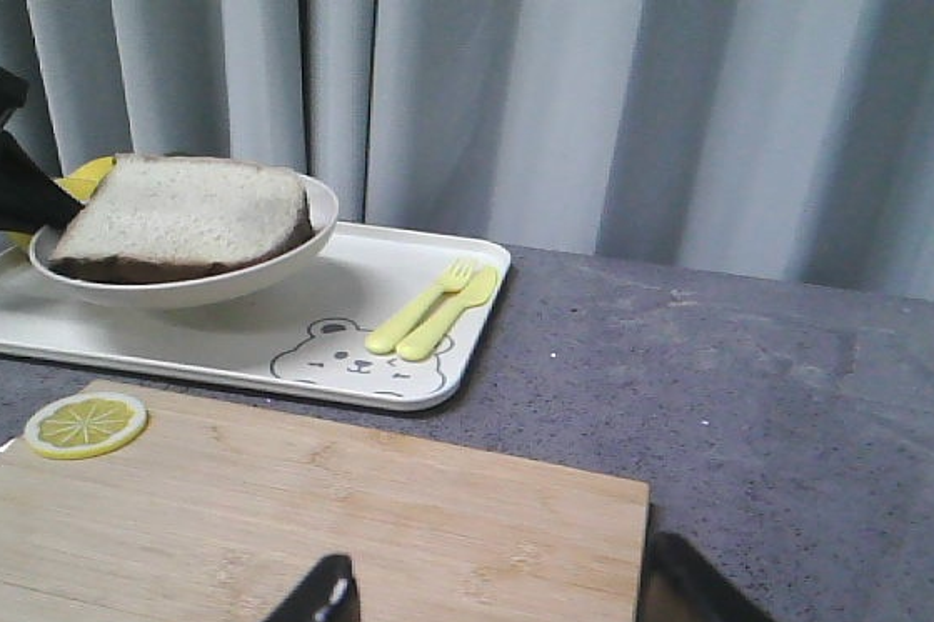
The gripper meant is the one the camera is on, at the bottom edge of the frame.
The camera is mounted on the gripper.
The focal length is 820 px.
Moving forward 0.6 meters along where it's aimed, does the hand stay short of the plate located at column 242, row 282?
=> no
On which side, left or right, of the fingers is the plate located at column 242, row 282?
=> left
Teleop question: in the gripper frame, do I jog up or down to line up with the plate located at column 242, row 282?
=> down
